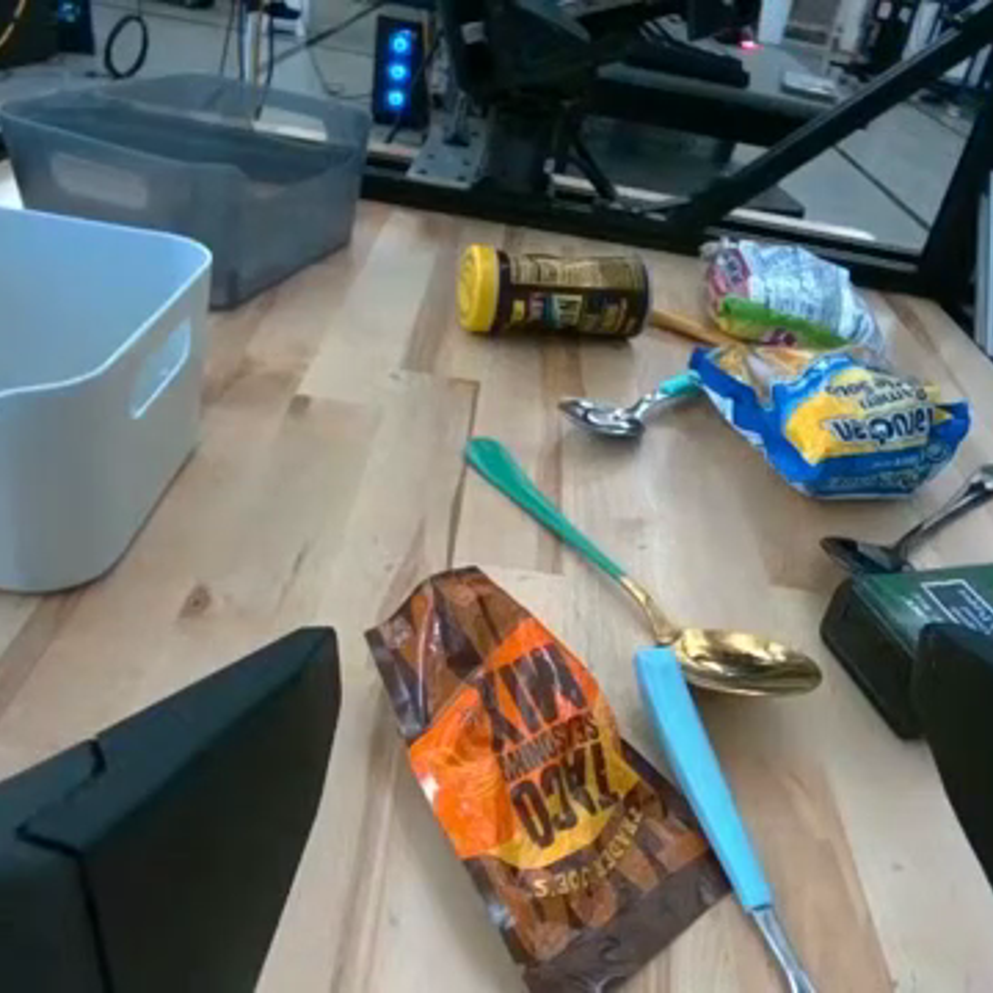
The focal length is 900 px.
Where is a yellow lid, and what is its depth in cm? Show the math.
Location: (478, 266)
Edge pixels: (478, 246), (478, 332)
Apparent span = 332 - 246 = 86 px
Real span: about 4.8 cm
Depth = focal length * real span / apparent span = 900 * 4.8 / 86 = 50.2 cm
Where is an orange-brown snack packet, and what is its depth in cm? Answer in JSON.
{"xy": [564, 817], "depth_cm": 24.4}
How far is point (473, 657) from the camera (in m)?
0.262
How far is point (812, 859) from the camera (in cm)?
26.3
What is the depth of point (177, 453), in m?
0.356
